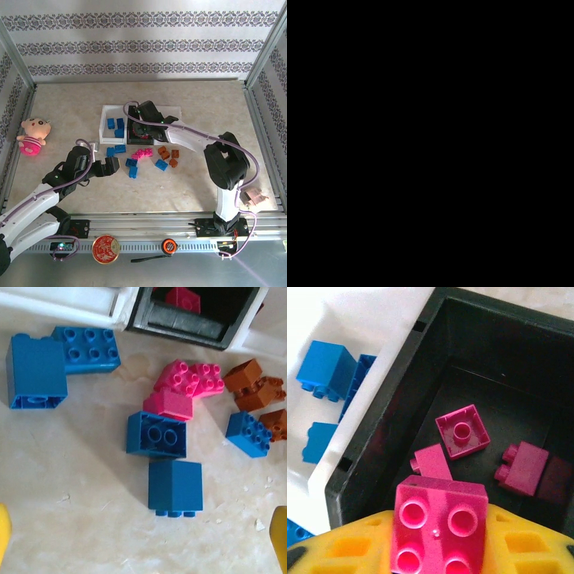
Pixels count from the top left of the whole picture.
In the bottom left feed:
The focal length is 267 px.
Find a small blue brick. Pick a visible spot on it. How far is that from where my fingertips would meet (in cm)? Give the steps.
Where the fingertips would meet: at (140, 518), depth ≈ 9.4 cm
Small blue brick: at (249, 434), depth ≈ 27.8 cm
Forward = object depth - fingertip depth = 27.8 - 9.4 = 18.4 cm
Right of the fingertips ≈ 11.6 cm
Down from the fingertips ≈ -2.1 cm
Distance = √(forward² + right² + down²) = √(18.4² + 11.6² + (-2.1)²) = 21.9 cm
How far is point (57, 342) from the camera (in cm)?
17.5
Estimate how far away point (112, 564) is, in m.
0.193
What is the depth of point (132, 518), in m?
0.210
